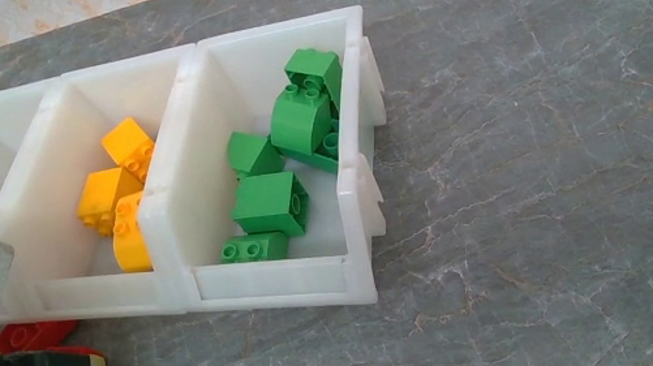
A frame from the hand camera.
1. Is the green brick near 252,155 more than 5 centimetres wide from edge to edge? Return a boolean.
False
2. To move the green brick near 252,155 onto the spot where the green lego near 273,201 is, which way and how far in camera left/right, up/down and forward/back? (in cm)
right: 1.8, down: 3.2, back: 2.8
